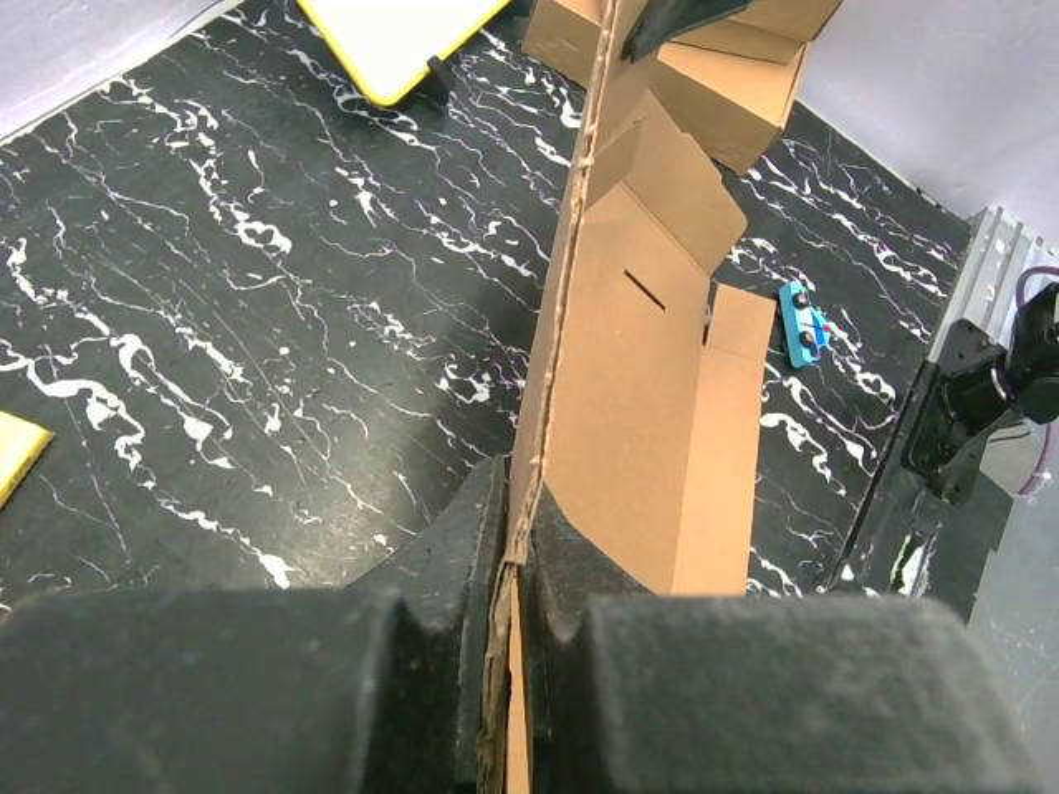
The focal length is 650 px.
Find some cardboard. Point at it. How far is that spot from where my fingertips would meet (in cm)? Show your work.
Where the fingertips would meet: pixel (509, 484), depth ≈ 14.9 cm
Cardboard: pixel (730, 100), depth ≈ 60.4 cm
Ahead = object depth - fingertip depth = 60.4 - 14.9 = 45.5 cm
Right of the fingertips ≈ 20.2 cm
Down from the fingertips ≈ -30.2 cm
Straight-line distance = sqrt(ahead^2 + right^2 + down^2) = sqrt(45.5^2 + 20.2^2 + (-30.2)^2) = 58.2 cm
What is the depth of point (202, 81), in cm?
53.1
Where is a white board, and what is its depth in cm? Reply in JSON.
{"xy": [384, 42], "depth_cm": 53.4}
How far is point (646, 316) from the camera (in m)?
0.473
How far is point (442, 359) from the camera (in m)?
0.500
